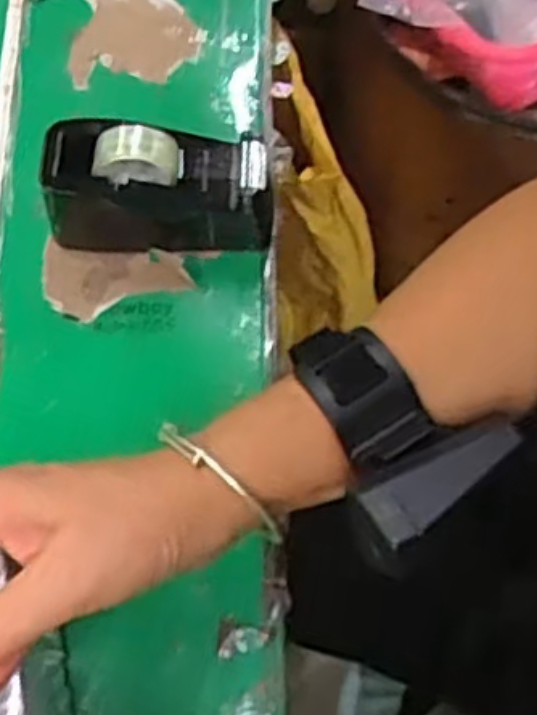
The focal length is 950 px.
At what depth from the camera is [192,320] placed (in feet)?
1.611

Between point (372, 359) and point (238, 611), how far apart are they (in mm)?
140

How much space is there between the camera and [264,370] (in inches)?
19.42

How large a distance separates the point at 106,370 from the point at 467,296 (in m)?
0.187

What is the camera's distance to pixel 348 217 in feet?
2.521

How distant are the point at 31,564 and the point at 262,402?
10.6cm

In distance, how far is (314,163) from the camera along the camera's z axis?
72.4 cm

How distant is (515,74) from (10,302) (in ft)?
1.257

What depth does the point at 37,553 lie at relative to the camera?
1.192 feet

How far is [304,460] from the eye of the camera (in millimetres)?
382

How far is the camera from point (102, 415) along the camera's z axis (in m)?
0.486

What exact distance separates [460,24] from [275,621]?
412mm

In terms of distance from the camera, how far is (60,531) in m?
0.362

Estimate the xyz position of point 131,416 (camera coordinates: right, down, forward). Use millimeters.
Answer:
(-70, 29, 490)

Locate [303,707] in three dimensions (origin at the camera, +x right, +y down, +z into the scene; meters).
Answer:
(0.028, 0.333, 1.017)

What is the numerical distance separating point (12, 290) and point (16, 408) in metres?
0.064

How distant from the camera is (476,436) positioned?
1.247 ft

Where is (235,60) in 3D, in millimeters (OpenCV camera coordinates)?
(-18, -172, 536)
